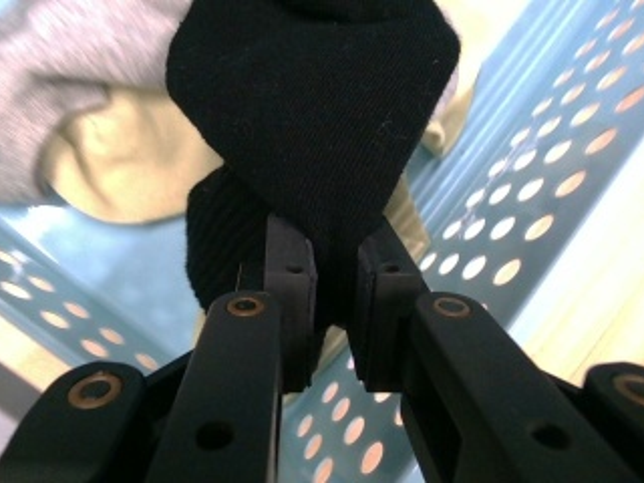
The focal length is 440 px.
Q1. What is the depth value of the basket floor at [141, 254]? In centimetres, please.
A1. 16.9

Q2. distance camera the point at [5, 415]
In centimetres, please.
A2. 8.8

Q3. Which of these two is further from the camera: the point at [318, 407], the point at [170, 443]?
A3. point at [318, 407]

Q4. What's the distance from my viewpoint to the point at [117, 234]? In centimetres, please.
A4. 16.8

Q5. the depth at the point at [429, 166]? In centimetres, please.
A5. 18.8

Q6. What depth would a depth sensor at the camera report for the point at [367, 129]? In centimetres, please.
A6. 10.4

